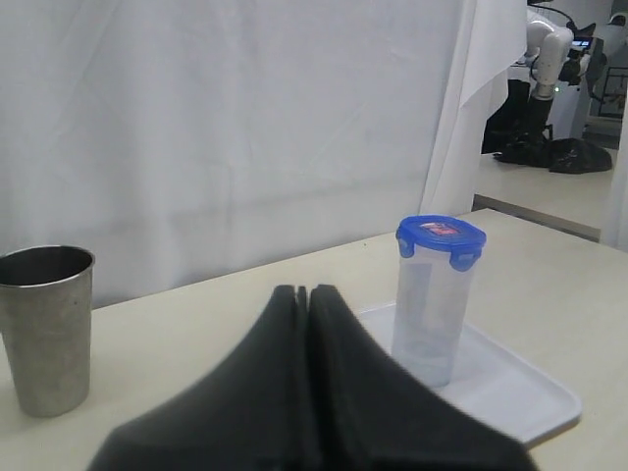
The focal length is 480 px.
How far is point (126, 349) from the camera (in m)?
0.57
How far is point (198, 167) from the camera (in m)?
0.69
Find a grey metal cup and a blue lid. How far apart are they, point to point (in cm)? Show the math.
Grey metal cup: pixel (49, 303), depth ≈ 41.5 cm
Blue lid: pixel (435, 233), depth ≈ 49.2 cm
Difference in the image plane ≈ 35.3 cm
Depth difference = 49.2 - 41.5 = 7.7 cm
Total distance = √(difference in the image plane² + depth difference²) = √(35.3² + 7.7²) = 36.1 cm
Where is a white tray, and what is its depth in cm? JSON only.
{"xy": [496, 387], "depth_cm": 52.5}
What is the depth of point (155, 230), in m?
0.68
